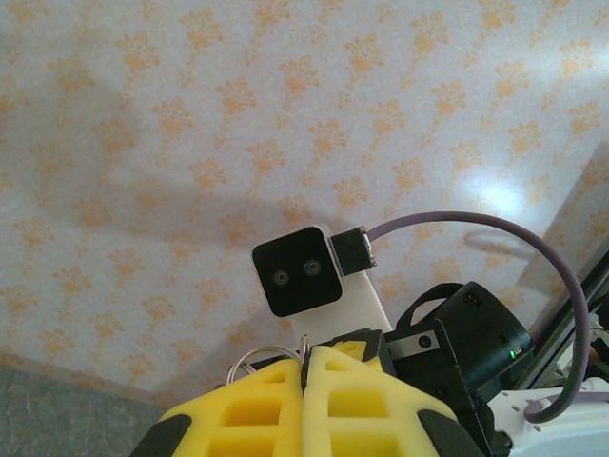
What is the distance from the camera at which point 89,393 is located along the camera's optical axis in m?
0.610

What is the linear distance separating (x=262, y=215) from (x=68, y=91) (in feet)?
1.049

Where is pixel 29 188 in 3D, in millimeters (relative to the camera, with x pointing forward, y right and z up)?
(551, -403, 60)

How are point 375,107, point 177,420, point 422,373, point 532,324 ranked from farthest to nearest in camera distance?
point 532,324 → point 375,107 → point 422,373 → point 177,420

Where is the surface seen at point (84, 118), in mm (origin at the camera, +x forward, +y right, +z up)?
(525, -305, 157)

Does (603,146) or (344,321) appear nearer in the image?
(344,321)

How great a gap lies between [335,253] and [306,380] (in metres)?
0.125

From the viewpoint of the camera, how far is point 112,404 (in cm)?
61.0

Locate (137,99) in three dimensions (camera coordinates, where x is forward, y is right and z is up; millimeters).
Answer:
(523, -228, 183)

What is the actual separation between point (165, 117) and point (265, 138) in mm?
147

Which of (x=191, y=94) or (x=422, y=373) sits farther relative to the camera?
(x=191, y=94)

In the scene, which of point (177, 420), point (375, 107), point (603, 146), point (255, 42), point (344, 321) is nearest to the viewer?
point (177, 420)

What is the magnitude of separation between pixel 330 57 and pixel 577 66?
0.370m

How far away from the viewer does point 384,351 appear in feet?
0.489

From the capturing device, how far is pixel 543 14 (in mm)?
521

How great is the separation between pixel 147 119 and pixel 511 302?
692 millimetres

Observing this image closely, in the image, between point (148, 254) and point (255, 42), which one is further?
point (148, 254)

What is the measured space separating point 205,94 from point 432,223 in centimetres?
40.8

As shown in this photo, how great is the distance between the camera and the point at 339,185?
0.588 m

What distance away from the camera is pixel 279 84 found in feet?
1.740

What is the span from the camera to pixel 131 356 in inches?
25.98

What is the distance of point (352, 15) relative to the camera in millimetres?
506

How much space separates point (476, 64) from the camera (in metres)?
0.538
